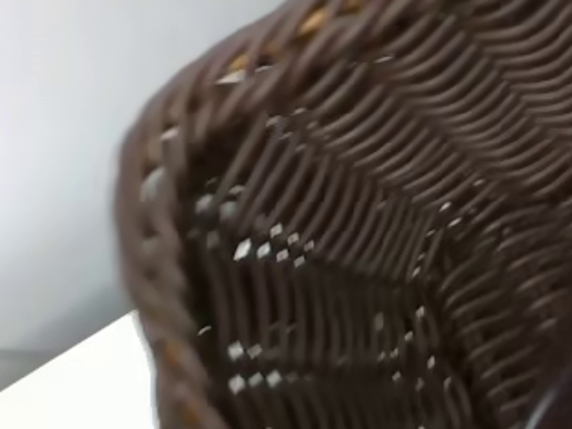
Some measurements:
1. What's the camera's distance to the spot at (501,2) (mm)?
205 mm
2. From where this photo was taken, how far away is the spot at (292,308) (mm)?
238 mm
3. Where along the depth axis is the spot at (171,121), counting from the camera (mm)?
219 mm
